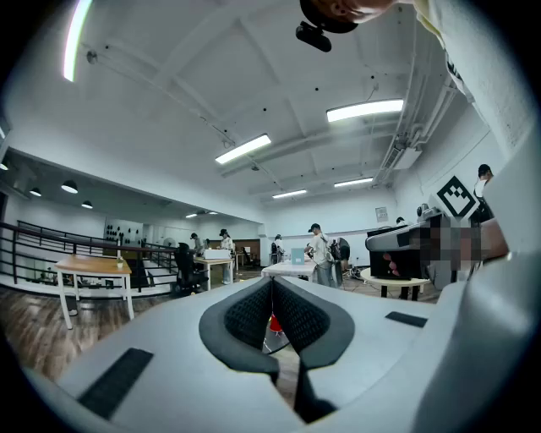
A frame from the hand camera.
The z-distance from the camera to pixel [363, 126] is 2.19 metres.
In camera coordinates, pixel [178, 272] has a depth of 2.10 metres.
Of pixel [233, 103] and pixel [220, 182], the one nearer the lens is pixel [233, 103].
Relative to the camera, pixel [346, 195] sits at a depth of 5.03 metres.
